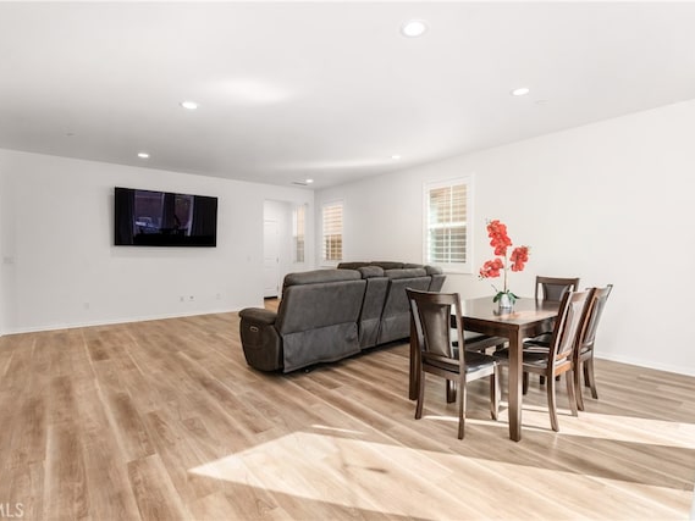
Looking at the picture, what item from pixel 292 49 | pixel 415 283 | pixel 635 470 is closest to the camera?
pixel 635 470

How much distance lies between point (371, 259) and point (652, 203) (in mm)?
4386

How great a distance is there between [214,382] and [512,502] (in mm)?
2580

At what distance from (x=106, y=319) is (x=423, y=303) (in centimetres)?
579

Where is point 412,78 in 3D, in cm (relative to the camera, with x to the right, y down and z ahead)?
(54, -153, 304)

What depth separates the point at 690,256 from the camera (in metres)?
3.59

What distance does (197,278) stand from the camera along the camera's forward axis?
22.8 ft

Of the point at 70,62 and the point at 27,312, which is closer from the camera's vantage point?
the point at 70,62

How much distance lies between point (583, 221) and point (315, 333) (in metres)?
3.38

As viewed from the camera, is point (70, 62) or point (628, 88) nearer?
point (70, 62)

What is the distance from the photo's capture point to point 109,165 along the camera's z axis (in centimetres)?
597

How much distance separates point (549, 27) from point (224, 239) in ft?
20.9

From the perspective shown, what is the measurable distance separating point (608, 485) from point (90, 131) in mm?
5803

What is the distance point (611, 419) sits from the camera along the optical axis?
104 inches

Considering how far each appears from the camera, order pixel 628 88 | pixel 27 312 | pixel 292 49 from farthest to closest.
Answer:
pixel 27 312 > pixel 628 88 > pixel 292 49

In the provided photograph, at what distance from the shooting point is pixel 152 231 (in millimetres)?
6263

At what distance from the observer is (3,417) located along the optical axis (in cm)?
262

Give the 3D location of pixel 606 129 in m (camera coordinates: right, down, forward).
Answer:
(2.91, -1.47, 4.08)

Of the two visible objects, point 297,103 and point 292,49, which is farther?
point 297,103

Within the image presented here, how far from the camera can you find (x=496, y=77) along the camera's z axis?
3.04 meters

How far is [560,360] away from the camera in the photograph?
258cm

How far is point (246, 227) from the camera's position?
761 cm

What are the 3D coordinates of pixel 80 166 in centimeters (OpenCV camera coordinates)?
(-429, -151, 572)
